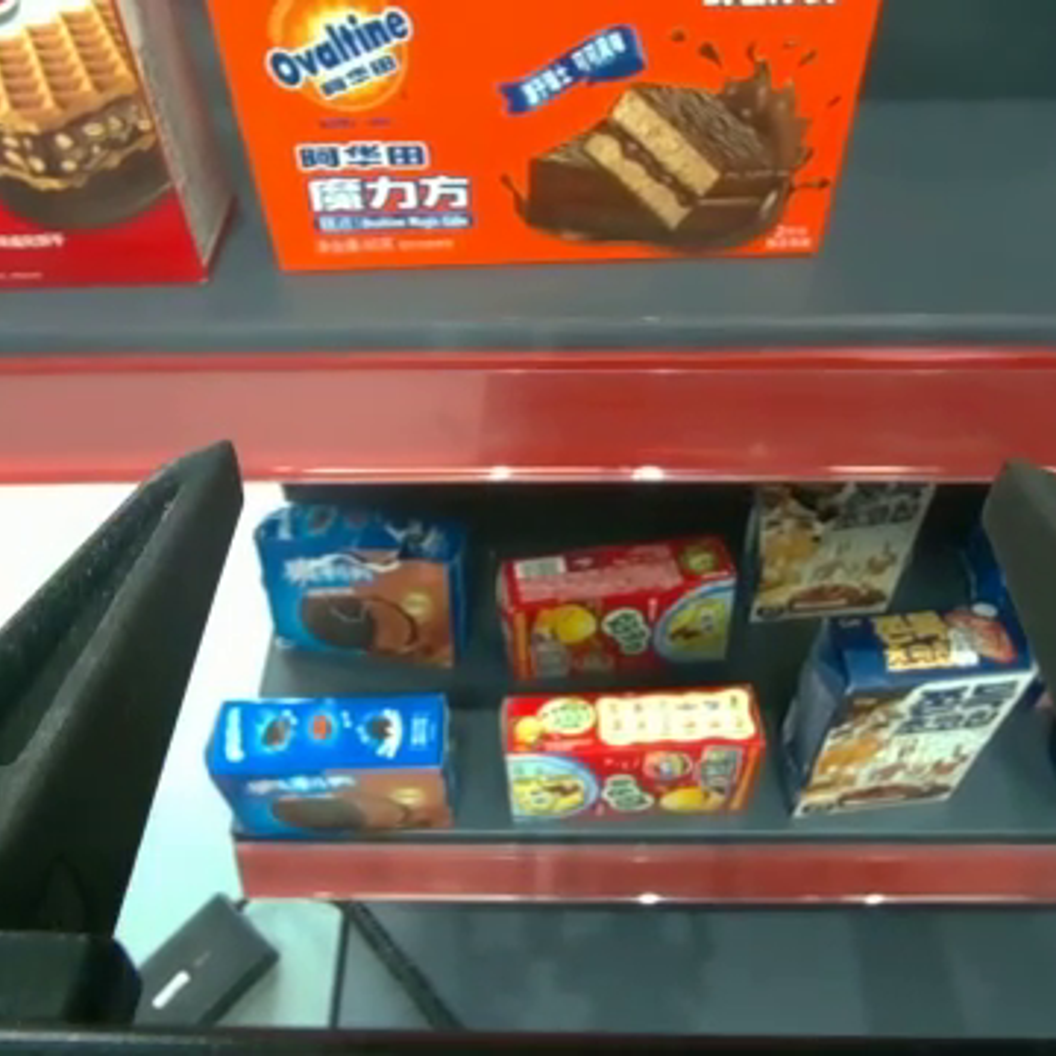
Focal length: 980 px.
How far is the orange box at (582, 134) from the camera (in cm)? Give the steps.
Real size ≈ 16.4 cm
Edges: (244, 134), (846, 134)
Size in the image = 846 - 244 = 602 px
Distance from the camera = focal length × real size / size in the image = 980 × 16.4 / 602 = 26.7 cm
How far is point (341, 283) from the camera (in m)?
0.29
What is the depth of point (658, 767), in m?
0.56
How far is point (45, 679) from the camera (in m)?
0.09
